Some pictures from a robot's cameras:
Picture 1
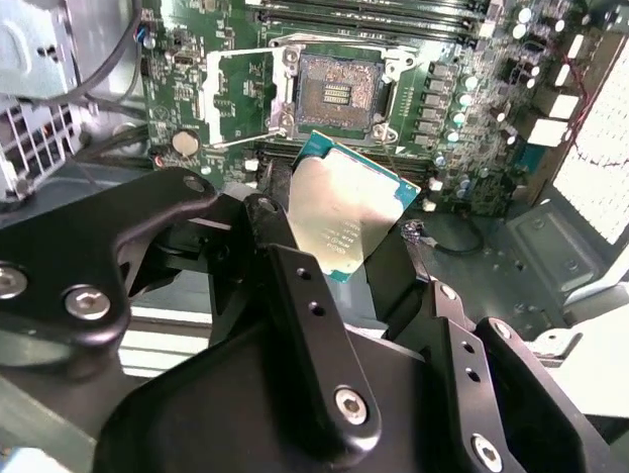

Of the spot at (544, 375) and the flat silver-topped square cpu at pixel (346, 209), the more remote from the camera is the flat silver-topped square cpu at pixel (346, 209).
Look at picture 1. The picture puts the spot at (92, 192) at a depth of 321 millimetres.
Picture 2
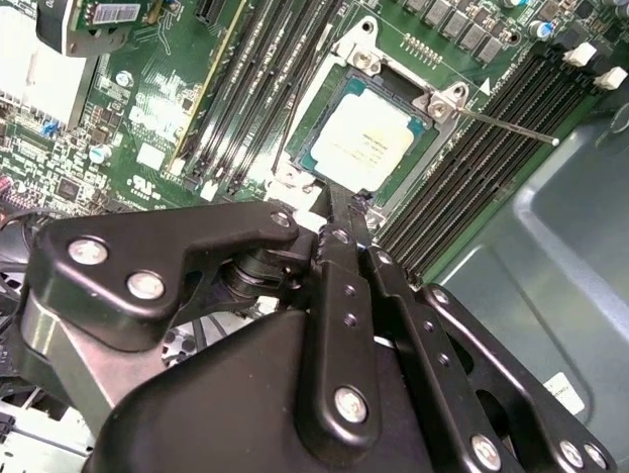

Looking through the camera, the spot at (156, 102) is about 207 millimetres away.
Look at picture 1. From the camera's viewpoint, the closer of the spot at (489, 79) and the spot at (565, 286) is the spot at (565, 286).
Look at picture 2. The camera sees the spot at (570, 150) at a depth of 210 millimetres.
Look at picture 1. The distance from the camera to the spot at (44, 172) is 285 millimetres.
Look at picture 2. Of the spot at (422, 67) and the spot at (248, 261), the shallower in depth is the spot at (248, 261).
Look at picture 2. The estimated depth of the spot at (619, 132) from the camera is 188 millimetres.
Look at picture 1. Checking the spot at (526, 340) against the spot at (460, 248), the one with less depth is the spot at (526, 340).
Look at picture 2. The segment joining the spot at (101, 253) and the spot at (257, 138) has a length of 155 millimetres.
